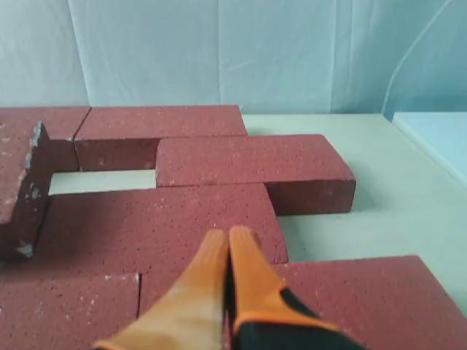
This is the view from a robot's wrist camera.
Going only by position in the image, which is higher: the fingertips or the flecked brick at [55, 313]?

the fingertips

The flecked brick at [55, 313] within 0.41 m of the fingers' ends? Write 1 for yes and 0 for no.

1

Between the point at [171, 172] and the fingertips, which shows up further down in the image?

the fingertips

